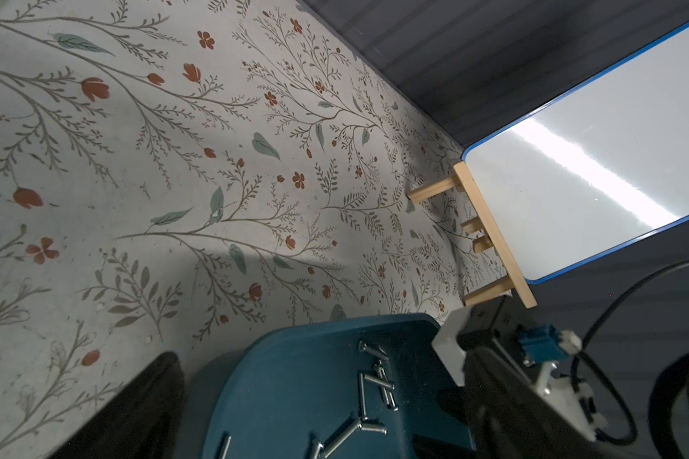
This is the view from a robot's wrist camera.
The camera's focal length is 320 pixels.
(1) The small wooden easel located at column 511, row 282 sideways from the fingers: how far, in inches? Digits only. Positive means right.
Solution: 10.5
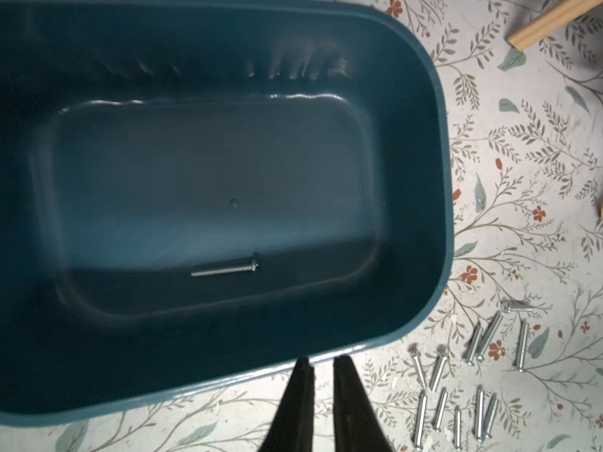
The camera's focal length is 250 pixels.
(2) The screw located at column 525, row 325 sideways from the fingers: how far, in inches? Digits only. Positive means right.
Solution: 7.3
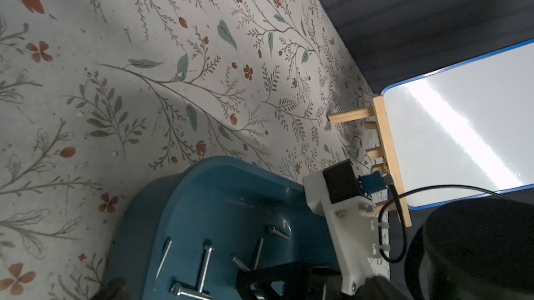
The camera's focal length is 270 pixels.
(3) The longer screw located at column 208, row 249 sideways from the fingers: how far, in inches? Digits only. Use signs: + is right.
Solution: -1.1
